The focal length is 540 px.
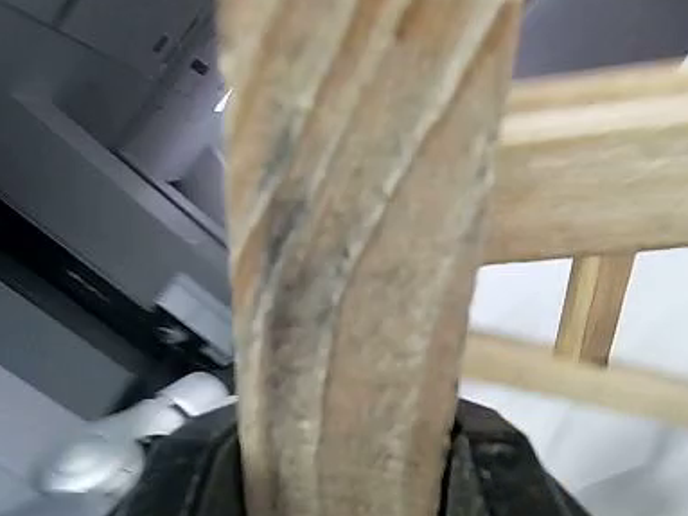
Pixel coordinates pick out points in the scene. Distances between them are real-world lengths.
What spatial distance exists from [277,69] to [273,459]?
1.97 inches

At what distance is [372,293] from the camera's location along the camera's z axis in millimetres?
70

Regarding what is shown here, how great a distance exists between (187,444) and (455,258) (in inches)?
1.73

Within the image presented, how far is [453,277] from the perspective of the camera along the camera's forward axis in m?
0.071

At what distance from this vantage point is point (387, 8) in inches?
2.78

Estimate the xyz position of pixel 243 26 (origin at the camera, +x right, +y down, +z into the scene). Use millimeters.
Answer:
(-12, -27, 72)

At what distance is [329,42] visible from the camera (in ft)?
0.233

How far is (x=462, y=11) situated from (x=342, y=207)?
1.06 inches

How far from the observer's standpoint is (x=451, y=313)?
0.070 m

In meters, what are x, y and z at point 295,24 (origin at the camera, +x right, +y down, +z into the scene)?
(-0.006, -0.028, 0.071)

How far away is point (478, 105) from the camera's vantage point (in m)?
0.071

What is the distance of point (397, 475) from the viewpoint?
0.072 m

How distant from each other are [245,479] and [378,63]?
0.188 feet

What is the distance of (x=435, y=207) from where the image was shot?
71 mm

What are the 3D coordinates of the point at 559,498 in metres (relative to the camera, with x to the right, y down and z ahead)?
(0.026, 0.028, 0.060)

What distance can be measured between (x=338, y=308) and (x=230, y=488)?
0.029 m

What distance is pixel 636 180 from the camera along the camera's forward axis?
3.33 inches
